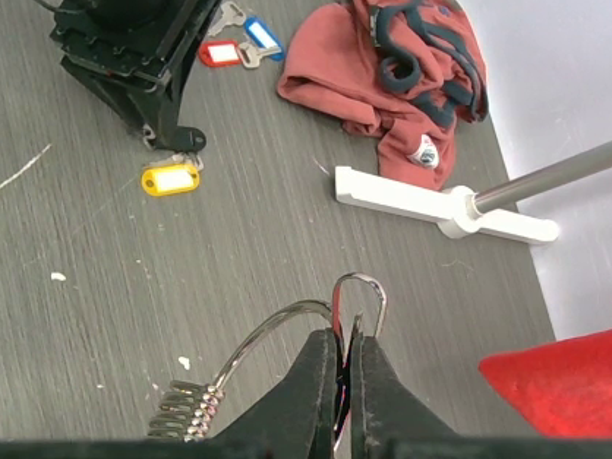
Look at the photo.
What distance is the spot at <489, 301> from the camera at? 666 mm, roughly.
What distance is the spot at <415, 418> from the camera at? 84 mm, roughly.
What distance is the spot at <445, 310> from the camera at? 617 mm, roughly.
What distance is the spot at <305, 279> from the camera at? 520 mm, roughly.
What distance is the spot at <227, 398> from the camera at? 441 mm, roughly.
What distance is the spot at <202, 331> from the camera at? 448 mm, roughly.
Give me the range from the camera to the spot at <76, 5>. Somewhere near 353 mm.
